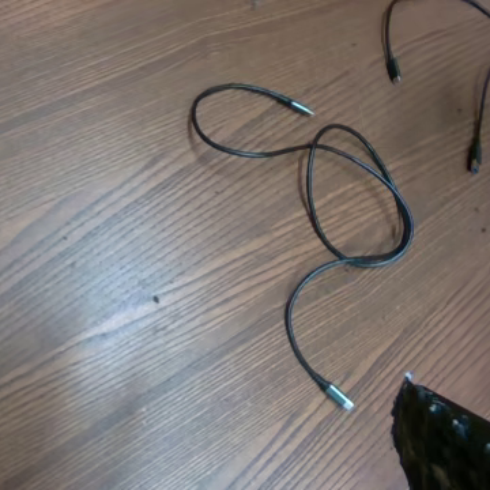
Straight-line range from the fingertips to the silver-tipped connector at pixel x=335, y=392: three hundred eighty-three millimetres.
